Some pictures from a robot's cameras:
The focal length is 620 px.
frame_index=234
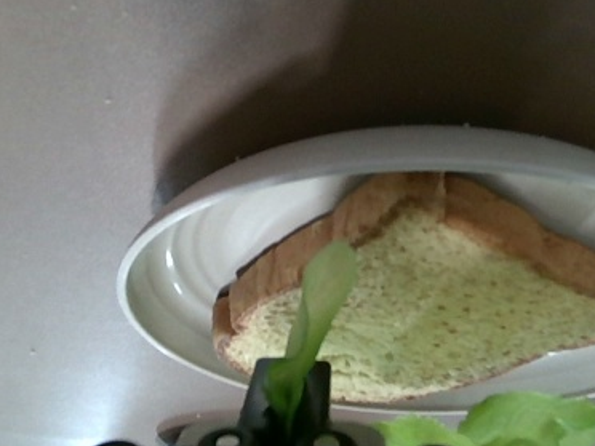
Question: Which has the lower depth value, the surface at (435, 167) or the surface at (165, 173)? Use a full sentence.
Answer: The nearer to the camera, of the surface at (435, 167) and the surface at (165, 173), is the surface at (435, 167).

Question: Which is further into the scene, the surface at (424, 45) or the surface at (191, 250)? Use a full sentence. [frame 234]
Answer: In terms of distance to the camera, between the surface at (424, 45) and the surface at (191, 250) the larger belongs to the surface at (191, 250).

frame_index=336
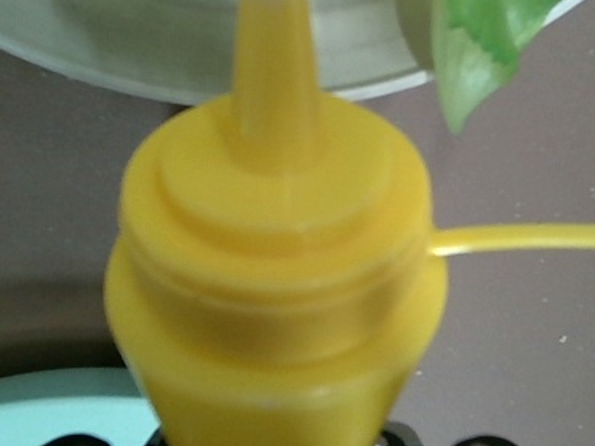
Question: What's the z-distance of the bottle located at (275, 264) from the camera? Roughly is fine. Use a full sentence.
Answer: From the lens, the bottle located at (275, 264) is about 72 millimetres away.

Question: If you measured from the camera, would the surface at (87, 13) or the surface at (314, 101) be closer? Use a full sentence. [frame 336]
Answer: From the camera's viewpoint, the closer of the surface at (87, 13) and the surface at (314, 101) is the surface at (314, 101).

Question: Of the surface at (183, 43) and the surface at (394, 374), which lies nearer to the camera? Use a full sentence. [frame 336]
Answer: Comparing the surface at (183, 43) and the surface at (394, 374), the smaller distance from the camera belongs to the surface at (394, 374).

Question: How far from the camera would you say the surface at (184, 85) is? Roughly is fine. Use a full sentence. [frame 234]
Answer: Along the camera's viewing axis, the surface at (184, 85) is 158 millimetres out.

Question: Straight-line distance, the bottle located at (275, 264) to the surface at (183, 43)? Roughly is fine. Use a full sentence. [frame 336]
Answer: The distance separating the bottle located at (275, 264) and the surface at (183, 43) is roughly 80 millimetres.

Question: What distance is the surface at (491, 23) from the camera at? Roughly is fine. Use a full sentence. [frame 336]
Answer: The distance from the camera to the surface at (491, 23) is 106 millimetres.

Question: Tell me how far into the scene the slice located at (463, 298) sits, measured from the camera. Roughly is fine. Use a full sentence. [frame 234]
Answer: Measured from the camera, the slice located at (463, 298) is 191 millimetres away.

